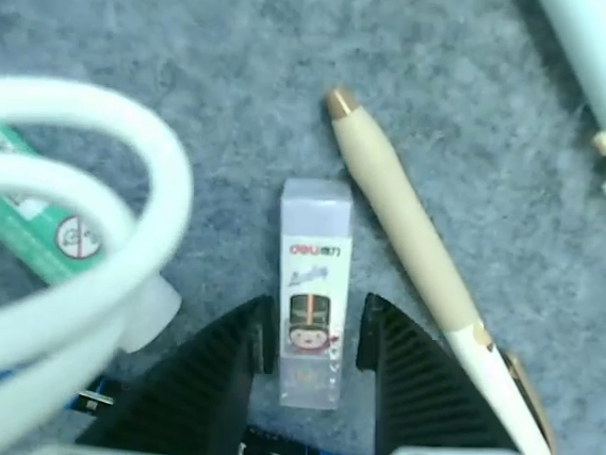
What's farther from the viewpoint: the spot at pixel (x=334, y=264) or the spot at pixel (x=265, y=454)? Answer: the spot at pixel (x=265, y=454)
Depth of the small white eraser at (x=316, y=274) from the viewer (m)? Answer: 0.109 m
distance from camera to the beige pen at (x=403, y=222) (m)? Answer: 0.112 m
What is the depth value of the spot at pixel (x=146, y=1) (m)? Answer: 0.101 m
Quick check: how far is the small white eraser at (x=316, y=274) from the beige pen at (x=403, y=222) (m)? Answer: 0.024 m
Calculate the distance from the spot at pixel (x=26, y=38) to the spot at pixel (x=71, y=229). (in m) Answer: 0.043 m
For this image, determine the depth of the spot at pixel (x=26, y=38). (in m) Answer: 0.106 m
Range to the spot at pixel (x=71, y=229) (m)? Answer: 0.109 m
